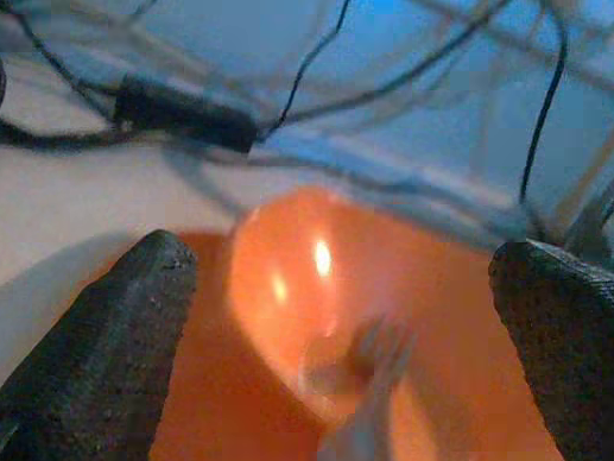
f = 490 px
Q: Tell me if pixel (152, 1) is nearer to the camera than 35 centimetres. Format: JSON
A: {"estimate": false}
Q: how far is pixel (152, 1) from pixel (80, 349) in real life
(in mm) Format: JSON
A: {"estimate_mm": 476}
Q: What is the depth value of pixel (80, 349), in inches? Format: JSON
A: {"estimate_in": 2.4}
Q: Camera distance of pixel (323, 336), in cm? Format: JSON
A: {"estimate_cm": 25.8}
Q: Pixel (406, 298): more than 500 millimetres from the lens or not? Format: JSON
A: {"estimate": false}
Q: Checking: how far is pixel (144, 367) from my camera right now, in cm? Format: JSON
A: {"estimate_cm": 7.2}
